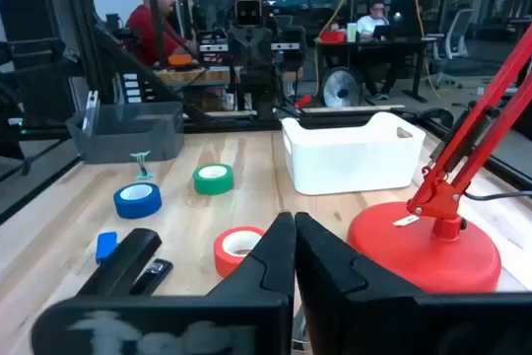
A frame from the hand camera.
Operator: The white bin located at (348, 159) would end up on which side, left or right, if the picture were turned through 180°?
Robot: left
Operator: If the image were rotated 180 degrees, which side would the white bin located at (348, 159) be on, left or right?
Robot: left
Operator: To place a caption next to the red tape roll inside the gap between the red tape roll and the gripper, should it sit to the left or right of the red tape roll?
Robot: right
